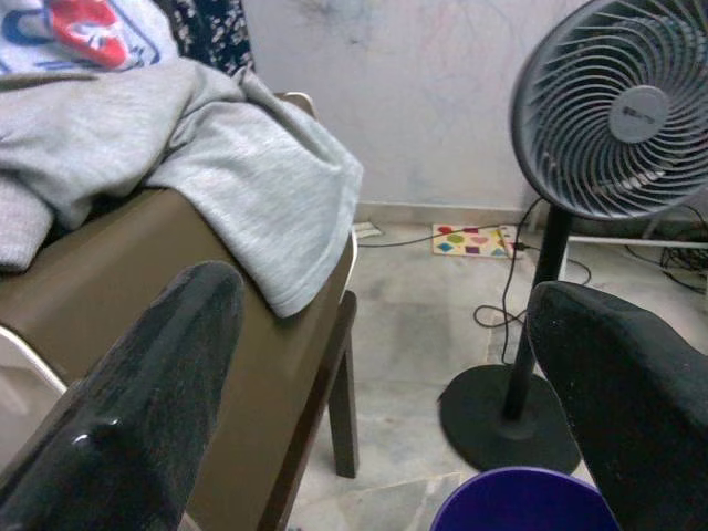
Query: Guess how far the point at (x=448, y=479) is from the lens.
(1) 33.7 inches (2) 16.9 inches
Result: 1
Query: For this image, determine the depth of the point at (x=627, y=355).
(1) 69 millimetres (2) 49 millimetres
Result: 1
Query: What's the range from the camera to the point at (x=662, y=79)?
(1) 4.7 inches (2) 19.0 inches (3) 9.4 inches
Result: 2
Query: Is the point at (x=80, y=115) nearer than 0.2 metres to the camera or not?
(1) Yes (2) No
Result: 2
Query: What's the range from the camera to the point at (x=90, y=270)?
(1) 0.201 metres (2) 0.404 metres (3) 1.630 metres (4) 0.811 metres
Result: 1
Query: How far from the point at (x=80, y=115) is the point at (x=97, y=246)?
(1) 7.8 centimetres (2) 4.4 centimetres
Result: 1
